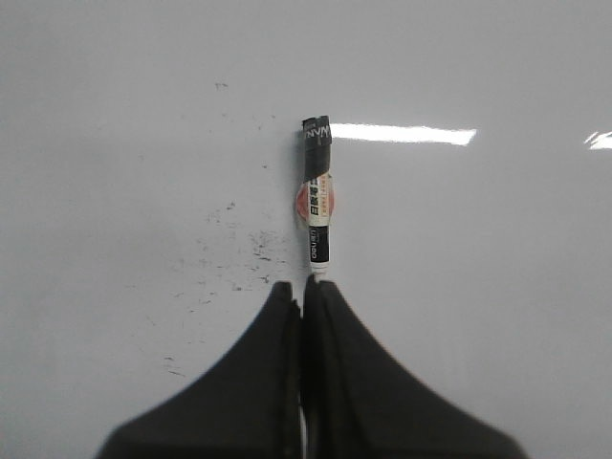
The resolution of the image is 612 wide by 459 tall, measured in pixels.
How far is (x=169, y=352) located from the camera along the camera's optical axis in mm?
384

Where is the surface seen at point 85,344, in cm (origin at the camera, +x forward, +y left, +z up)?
(38.0, 17.8, -11.0)

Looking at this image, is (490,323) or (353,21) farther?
(490,323)

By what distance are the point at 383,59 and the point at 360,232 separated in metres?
0.135

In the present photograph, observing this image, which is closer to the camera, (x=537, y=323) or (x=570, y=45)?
(x=570, y=45)

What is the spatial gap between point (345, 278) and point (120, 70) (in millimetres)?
235

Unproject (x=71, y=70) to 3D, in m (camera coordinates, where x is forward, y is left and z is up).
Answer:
(0.348, 0.173, 0.101)

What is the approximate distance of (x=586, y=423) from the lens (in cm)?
40.6

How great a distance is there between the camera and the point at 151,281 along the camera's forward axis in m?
0.375

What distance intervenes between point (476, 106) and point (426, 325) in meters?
0.181

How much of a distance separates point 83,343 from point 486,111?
368 millimetres

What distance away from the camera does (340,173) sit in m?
0.369

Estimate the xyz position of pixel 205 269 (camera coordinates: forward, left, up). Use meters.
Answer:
(0.375, 0.081, -0.049)

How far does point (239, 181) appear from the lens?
14.42 inches

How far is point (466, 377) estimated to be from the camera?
39.8cm

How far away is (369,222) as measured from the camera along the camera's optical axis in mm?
376

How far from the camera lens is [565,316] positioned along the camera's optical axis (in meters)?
0.393

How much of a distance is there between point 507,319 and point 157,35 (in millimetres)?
356

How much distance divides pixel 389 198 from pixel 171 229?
174 mm

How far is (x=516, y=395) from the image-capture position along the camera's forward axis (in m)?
0.401
